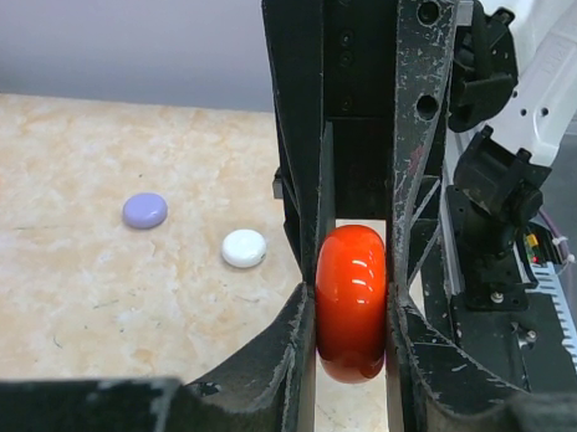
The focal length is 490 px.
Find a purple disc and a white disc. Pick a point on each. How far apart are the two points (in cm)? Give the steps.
Purple disc: pixel (143, 209), depth ≈ 56.6 cm
White disc: pixel (243, 246), depth ≈ 53.9 cm
Difference across the image ≈ 13.0 cm
Depth difference = 56.6 - 53.9 = 2.7 cm
Total distance = √(difference across the image² + depth difference²) = √(13.0² + 2.7²) = 13.3 cm
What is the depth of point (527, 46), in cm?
33.4
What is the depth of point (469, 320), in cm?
51.3
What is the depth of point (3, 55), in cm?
75.3
